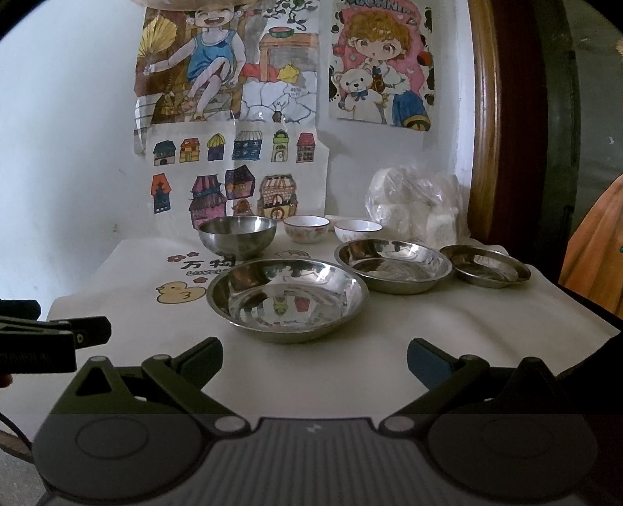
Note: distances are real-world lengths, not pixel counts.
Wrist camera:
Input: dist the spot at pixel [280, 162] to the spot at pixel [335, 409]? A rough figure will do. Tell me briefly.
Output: Straight line: 48 centimetres.
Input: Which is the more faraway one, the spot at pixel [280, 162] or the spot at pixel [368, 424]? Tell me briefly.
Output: That's the spot at pixel [280, 162].
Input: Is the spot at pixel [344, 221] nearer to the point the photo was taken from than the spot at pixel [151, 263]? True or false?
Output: False
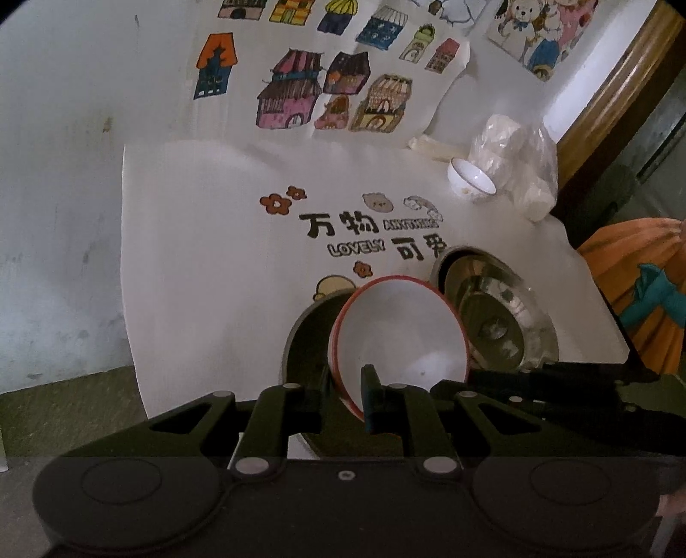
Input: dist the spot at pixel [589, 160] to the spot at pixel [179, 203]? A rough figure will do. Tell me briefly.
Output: Straight line: 77 centimetres.
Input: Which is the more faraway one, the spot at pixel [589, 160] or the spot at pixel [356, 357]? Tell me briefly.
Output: That's the spot at pixel [589, 160].
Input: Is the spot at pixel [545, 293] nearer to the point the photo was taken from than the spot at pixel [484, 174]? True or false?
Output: True
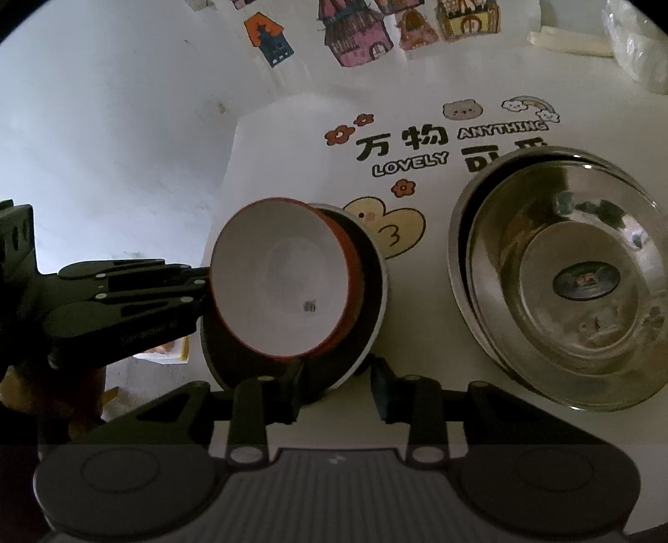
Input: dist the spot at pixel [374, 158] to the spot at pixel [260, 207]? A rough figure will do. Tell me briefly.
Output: Straight line: 15 centimetres.
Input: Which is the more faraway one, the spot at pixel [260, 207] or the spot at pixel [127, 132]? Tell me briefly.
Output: That's the spot at pixel [127, 132].
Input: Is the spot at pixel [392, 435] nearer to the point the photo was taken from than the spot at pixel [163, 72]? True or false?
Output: True
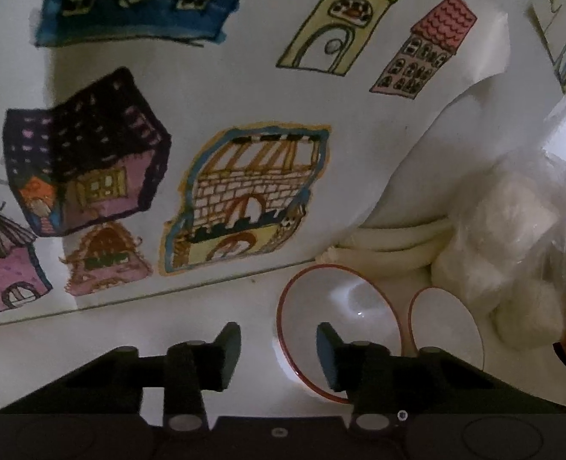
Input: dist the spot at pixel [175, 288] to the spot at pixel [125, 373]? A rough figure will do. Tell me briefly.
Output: Straight line: 11 centimetres.
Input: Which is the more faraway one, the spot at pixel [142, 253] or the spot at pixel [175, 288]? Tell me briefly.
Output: That's the spot at pixel [175, 288].
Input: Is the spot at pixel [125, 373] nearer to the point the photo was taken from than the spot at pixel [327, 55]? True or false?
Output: True
